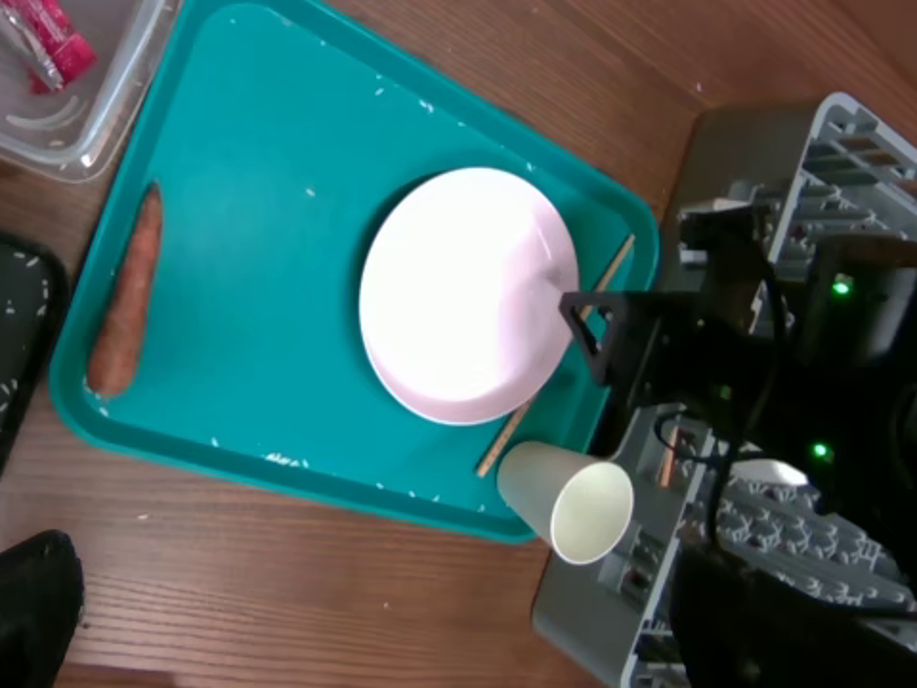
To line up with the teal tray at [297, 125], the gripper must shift left.
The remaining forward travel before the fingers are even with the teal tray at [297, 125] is 34.9 centimeters.
